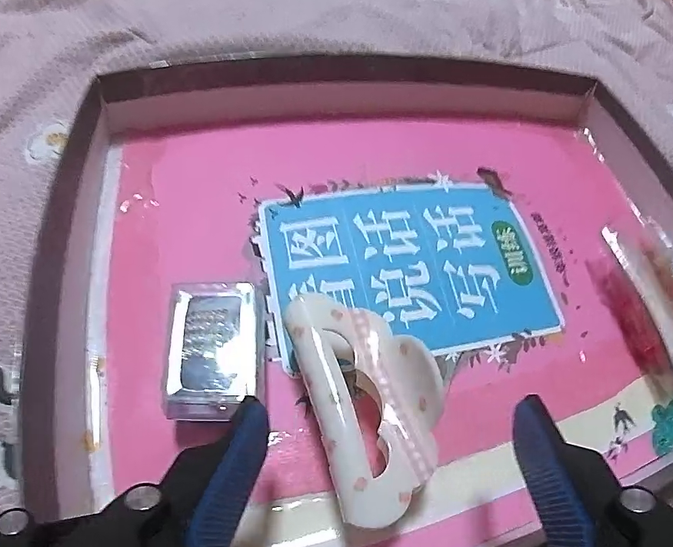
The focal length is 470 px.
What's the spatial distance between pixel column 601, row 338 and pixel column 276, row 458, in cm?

15.0

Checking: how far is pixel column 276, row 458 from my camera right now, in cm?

14.9

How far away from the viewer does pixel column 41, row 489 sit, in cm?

10.7

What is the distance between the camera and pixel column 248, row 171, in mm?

221

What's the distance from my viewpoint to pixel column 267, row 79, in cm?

22.9

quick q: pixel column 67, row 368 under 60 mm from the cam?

No

